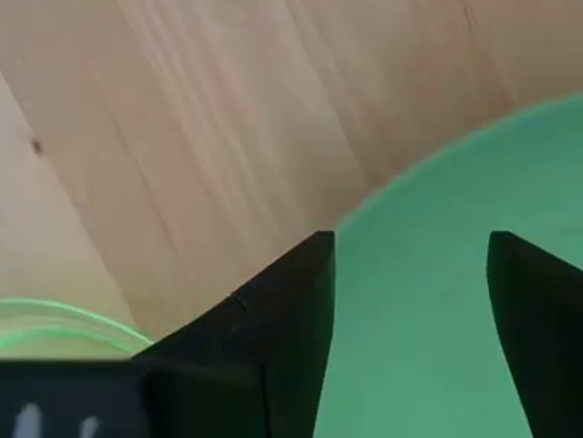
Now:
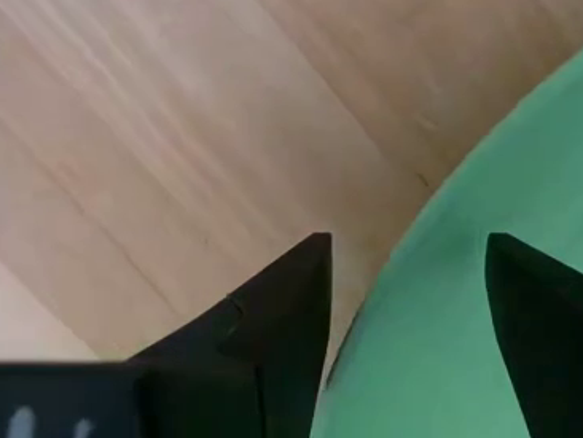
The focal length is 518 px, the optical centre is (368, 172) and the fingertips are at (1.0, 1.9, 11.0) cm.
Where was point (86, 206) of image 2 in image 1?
[131, 148]
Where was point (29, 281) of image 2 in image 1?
[71, 190]
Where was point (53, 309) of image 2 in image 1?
[81, 216]
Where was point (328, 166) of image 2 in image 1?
[321, 171]
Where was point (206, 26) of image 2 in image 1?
[258, 45]
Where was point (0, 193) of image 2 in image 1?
[71, 121]
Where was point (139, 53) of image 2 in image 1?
[206, 51]
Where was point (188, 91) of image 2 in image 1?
[233, 89]
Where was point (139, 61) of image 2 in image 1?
[204, 57]
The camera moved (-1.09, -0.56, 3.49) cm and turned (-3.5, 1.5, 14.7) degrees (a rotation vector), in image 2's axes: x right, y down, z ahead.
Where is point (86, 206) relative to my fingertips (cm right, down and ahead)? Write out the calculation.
Match in image 1: (131, 148)
Lens distortion: small
Corrected for the turn = (131, 148) rotated by (3.5, -1.5, -14.7) degrees = (112, 180)
Parallax in x = 112 - 86 = 26 px
Pixels from centre = 112 - 368 = -256 px
Depth = (focal length * move right - pixels from centre * move ahead) / parallax = (518 * (-1.09) - (-256) * 3.49) / 26 = (-564.62 - (-893.44)) / 26 = 328.82 / 26 = 12.6 cm
Right of the camera = (x - centre x) * depth / focal length = (86 - 368) * 12.6 / 518 = -6.9 cm
Down from the camera = (y - centre y) * depth / focal length = (206 - 172) * 12.6 / 518 = 0.8 cm
Offset = (right, down, depth) - fingertips = (-6.9, 0.8, 12.6) - (1.0, 1.9, 11.0) = (-7.9, -1.1, 1.6) cm
Is that point where the fingertips would close? no
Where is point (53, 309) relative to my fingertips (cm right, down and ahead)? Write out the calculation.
Match in image 1: (81, 216)
Lens distortion: small
Corrected for the turn = (81, 216) rotated by (3.5, -1.5, -14.7) degrees = (82, 259)
Parallax in y = 259 - 309 = -50 px
Pixels from centre = 259 - 172 = 87 px
Depth = (focal length * move down - pixels from centre * move ahead) / parallax = (518 * (-0.56) - 87 * 3.49) / (-50) = (-290.08 - 303.63) / (-50) = -593.71 / (-50) = 11.9 cm
Right of the camera = (x - centre x) * depth / focal length = (53 - 368) * 11.9 / 518 = -7.2 cm
Down from the camera = (y - centre y) * depth / focal length = (309 - 172) * 11.9 / 518 = 3.1 cm
Offset = (right, down, depth) - fingertips = (-7.2, 3.1, 11.9) - (1.0, 1.9, 11.0) = (-8.2, 1.2, 0.9) cm
Is that point where the fingertips would close? no
